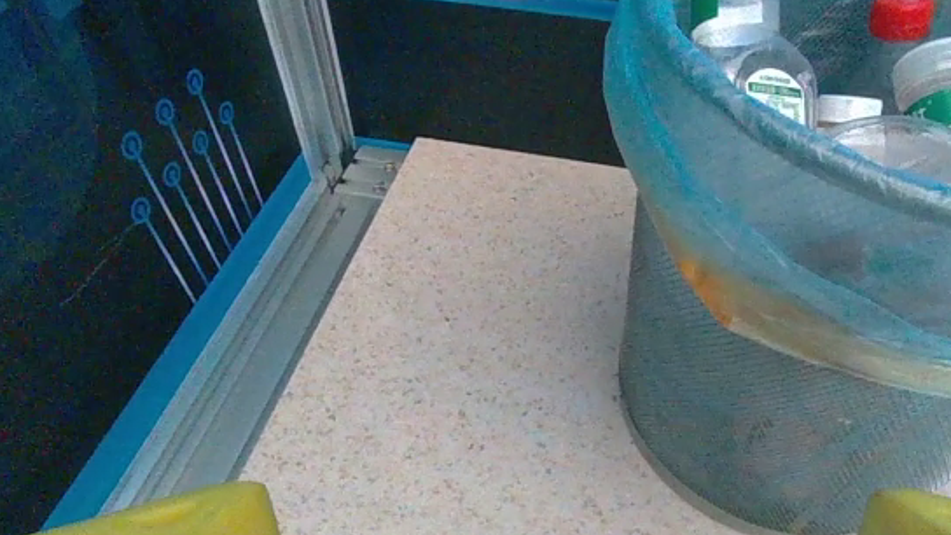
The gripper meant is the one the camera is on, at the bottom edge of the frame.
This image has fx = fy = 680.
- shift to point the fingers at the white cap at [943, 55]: Right by 17.9 centimeters; up by 1.9 centimeters
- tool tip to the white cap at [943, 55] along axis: 27.1 centimeters
